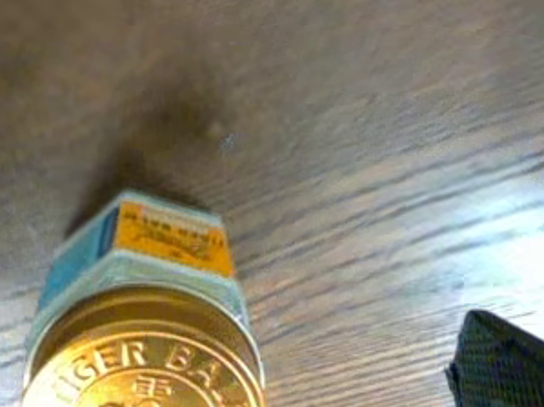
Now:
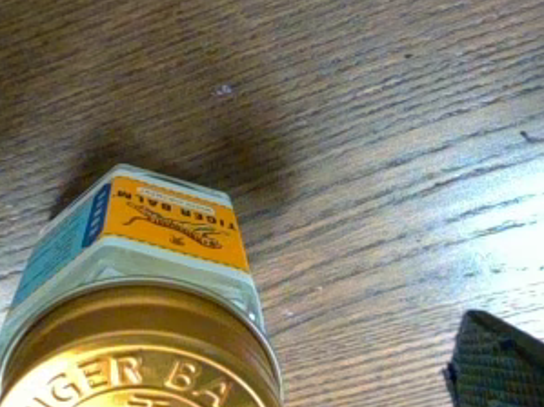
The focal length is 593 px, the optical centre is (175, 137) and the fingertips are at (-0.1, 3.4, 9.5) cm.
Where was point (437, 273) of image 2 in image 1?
[404, 289]
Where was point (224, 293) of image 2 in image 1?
[214, 295]
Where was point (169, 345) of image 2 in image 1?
[169, 332]
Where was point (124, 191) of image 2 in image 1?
[130, 214]
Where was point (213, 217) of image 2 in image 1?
[206, 235]
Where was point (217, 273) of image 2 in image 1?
[207, 279]
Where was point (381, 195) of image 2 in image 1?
[352, 219]
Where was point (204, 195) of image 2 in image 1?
[198, 217]
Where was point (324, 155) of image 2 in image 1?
[303, 184]
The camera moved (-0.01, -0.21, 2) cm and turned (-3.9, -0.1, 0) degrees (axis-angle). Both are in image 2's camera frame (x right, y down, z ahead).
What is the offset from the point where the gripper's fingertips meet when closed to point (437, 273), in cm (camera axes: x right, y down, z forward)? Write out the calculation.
Same point in image 1: (404, 289)
Lens distortion: small
Corrected for the turn = (404, 289) rotated by (3.9, 0.1, 0) degrees = (402, 247)
Disparity in x = 402 - 437 = -35 px
Pixels from centre = 402 - 175 = 227 px
Depth = (focal length * move right - pixels from centre * move ahead) / disparity = (593 * (-0.01) - 227 * 2) / (-35) = (-5.93 - 454) / (-35) = -459.93 / (-35) = 13.1 cm
Right of the camera = (x - centre x) * depth / focal length = (437 - 175) * 13.1 / 593 = 5.8 cm
Down from the camera = (y - centre y) * depth / focal length = (273 - 137) * 13.1 / 593 = 3.0 cm
From the fingertips = (right, down, depth) - fingertips = (5.8, 3.0, 13.1) - (-0.1, 3.4, 9.5) = (5.9, -0.4, 3.6) cm
Between the fingers? no
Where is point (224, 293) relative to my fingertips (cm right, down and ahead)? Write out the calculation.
Same point in image 1: (214, 295)
Lens distortion: small
Corrected for the turn = (214, 295) rotated by (3.9, 0.1, 0) degrees = (214, 252)
Disparity in y = 252 - 293 = -41 px
Pixels from centre = 252 - 137 = 115 px
Depth = (focal length * move down - pixels from centre * move ahead) / disparity = (593 * (-0.21) - 115 * 2) / (-41) = (-124.53 - 230) / (-41) = -354.53 / (-41) = 8.6 cm
Right of the camera = (x - centre x) * depth / focal length = (224 - 175) * 8.6 / 593 = 0.7 cm
Down from the camera = (y - centre y) * depth / focal length = (293 - 137) * 8.6 / 593 = 2.3 cm
From the fingertips = (right, down, depth) - fingertips = (0.7, 2.3, 8.6) - (-0.1, 3.4, 9.5) = (0.8, -1.1, -0.9) cm
Between the fingers? maybe
